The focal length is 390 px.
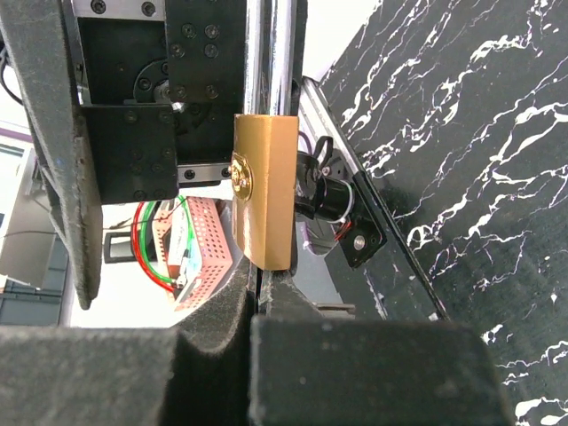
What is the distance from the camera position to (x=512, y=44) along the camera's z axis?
41.2 centimetres

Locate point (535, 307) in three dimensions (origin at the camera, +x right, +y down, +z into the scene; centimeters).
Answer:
(22.4, 8.4, 33.9)

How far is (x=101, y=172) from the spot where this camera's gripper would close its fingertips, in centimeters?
9.5

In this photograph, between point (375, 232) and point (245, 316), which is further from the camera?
point (375, 232)

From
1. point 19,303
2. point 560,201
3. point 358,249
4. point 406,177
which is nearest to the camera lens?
point 560,201

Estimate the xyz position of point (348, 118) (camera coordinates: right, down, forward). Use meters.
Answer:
(0.103, -0.152, 0.621)

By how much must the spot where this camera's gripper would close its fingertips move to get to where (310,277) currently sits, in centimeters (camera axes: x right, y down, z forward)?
(5.0, 8.4, 46.9)

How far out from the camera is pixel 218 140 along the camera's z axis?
0.687 feet

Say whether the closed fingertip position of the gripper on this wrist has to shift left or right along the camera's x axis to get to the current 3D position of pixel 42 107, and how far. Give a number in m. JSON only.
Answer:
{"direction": "left", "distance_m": 0.079}

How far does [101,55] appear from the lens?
0.571 feet

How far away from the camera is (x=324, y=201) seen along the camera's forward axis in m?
0.531

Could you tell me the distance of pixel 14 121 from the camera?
0.665 m

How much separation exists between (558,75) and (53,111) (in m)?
0.423

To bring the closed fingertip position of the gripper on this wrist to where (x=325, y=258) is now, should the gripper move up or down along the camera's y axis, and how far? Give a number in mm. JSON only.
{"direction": "down", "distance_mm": 52}

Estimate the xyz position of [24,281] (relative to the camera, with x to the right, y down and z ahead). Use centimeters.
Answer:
(-55.4, 14.7, 81.0)

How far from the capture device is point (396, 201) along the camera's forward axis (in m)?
0.501

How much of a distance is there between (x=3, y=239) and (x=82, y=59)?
745mm

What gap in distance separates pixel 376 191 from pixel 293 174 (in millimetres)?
449

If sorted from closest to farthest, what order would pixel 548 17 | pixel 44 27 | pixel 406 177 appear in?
pixel 44 27, pixel 548 17, pixel 406 177

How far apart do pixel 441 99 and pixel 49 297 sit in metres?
2.330

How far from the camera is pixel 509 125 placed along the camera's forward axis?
1.295 feet

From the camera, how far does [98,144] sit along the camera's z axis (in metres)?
0.178

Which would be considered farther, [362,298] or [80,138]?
[362,298]

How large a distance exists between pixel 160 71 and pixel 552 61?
15.00 inches

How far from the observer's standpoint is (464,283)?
399 mm

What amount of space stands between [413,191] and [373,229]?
7.5 centimetres

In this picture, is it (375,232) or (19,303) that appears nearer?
(375,232)
